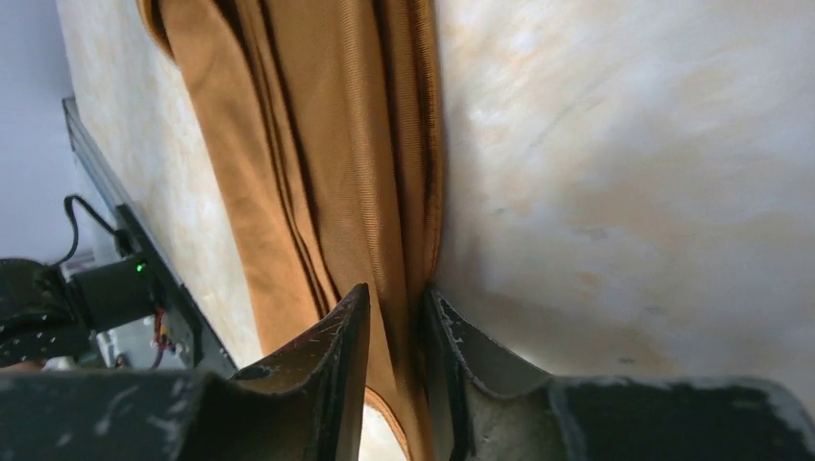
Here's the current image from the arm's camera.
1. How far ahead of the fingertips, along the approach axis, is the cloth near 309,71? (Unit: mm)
Roughly 70 millimetres.
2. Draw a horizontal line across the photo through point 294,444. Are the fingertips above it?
Yes.
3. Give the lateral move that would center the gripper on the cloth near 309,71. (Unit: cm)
That's 3.4 centimetres left.
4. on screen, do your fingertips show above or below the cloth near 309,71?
In the photo, the fingertips are below the cloth near 309,71.
